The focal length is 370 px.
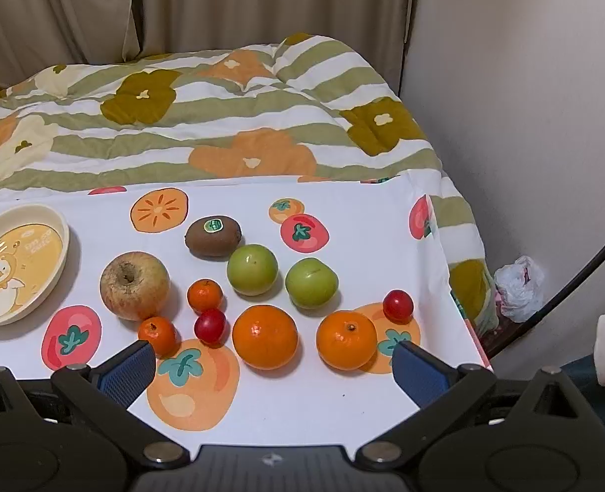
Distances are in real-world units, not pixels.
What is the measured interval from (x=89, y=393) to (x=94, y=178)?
2.875 ft

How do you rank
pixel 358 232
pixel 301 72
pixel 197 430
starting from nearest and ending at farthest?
pixel 197 430, pixel 358 232, pixel 301 72

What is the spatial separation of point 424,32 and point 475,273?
3.249 ft

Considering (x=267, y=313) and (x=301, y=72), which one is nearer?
(x=267, y=313)

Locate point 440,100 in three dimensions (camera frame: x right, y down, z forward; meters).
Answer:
(0.491, -0.511, 1.175)

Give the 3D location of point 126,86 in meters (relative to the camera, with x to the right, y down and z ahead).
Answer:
(-0.549, -0.517, 1.011)

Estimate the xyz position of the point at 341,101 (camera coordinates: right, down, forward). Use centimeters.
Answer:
(12.1, -42.7, 103.9)

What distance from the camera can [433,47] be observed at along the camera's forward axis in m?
1.130

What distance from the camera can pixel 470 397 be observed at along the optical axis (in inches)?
2.92

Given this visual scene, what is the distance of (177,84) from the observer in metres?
0.949

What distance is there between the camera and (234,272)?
376 mm

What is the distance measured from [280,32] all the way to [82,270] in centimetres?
126.9

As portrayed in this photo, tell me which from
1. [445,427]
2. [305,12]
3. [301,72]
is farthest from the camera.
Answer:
[305,12]

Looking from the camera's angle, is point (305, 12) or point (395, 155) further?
point (305, 12)

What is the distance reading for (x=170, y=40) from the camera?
1226 mm

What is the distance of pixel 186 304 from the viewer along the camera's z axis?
1.272 ft

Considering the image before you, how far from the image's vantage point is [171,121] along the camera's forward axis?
0.912 m

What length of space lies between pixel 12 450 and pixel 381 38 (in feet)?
5.278

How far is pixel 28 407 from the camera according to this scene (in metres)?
0.059

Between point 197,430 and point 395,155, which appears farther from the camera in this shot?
point 395,155

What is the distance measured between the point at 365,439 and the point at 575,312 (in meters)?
0.649

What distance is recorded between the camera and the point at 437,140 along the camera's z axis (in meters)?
1.237

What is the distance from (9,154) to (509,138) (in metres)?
1.418
